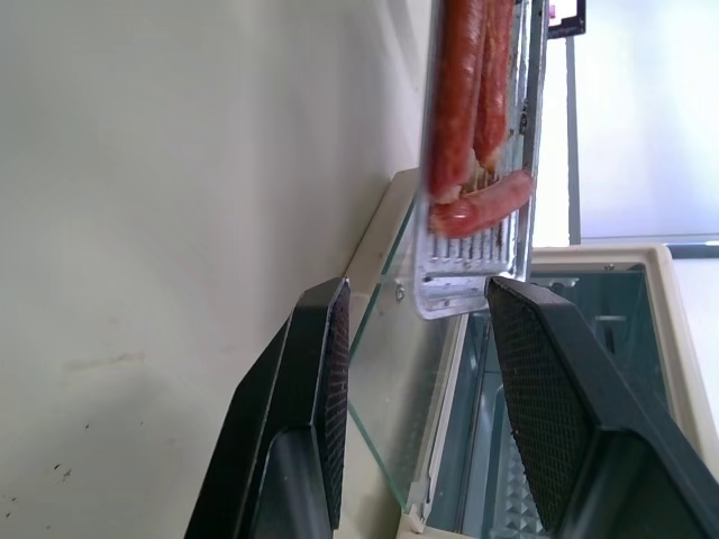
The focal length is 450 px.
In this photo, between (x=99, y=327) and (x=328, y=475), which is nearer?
(x=328, y=475)

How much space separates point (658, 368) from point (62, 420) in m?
0.36

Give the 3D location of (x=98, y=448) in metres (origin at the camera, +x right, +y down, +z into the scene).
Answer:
(-0.068, 0.047, 0.117)

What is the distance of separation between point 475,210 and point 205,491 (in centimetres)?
15.7

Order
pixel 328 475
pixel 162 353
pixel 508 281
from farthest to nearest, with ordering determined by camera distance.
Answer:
pixel 162 353, pixel 508 281, pixel 328 475

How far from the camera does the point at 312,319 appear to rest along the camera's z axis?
7.6 centimetres

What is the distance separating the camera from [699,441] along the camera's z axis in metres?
0.25

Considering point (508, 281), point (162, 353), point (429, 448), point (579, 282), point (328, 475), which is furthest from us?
point (579, 282)

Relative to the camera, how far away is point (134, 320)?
5.05 inches

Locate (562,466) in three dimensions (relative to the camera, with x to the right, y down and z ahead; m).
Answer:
(0.030, 0.028, 0.064)

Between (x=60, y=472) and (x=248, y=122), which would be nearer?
(x=60, y=472)

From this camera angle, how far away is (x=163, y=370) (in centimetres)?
13.7

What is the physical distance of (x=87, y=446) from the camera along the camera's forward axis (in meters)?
0.11

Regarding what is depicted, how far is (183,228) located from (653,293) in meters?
0.34

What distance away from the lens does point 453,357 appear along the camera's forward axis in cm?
32.4

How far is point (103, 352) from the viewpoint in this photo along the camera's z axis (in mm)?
120

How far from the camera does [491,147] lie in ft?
0.68

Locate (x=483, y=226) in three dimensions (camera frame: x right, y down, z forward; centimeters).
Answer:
(5.7, -1.9, 19.6)

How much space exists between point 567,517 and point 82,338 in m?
0.12

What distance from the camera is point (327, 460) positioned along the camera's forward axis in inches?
2.62

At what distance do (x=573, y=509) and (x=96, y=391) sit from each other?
0.11 metres

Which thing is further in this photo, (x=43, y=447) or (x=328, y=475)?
(x=43, y=447)

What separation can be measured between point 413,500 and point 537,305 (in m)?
0.24
